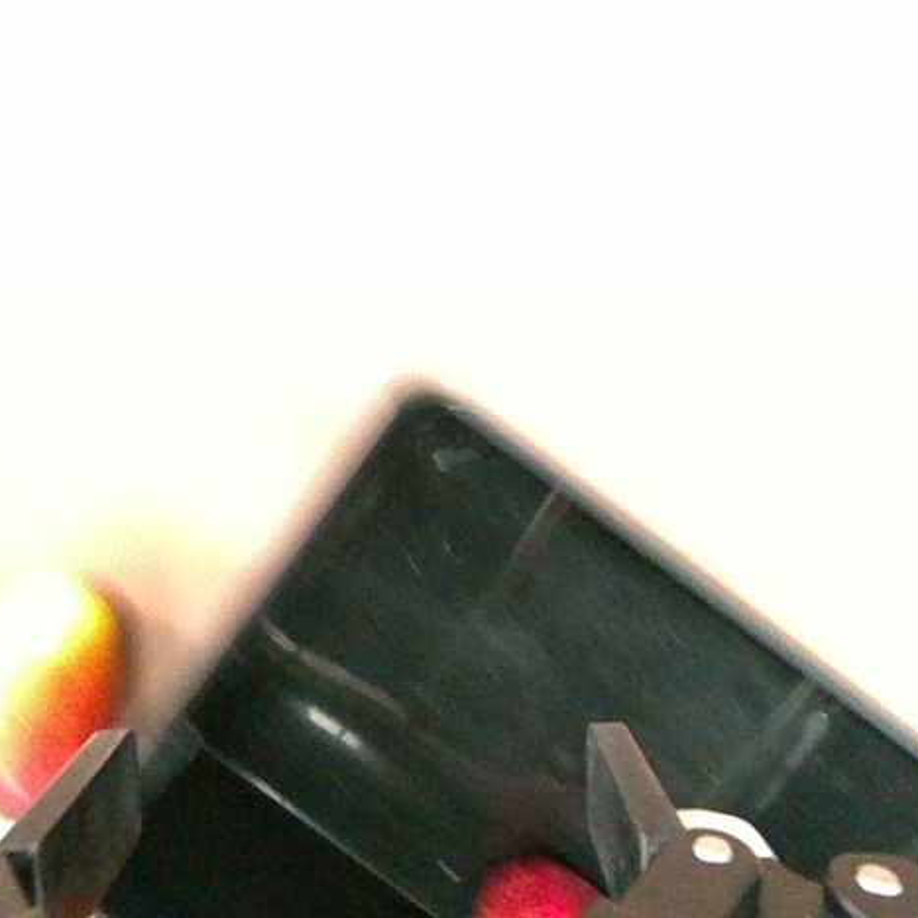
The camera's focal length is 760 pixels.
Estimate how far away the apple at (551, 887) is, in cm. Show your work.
Physical size ~ 5.5 cm
Edges: (482, 887), (594, 887)
Size in pixels = 594 - 482 = 112 px
Distance = focal length * physical size / size in pixels = 760 * 5.5 / 112 = 37.3 cm
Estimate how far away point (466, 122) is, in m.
0.31
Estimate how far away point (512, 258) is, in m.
0.32
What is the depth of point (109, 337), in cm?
35.1
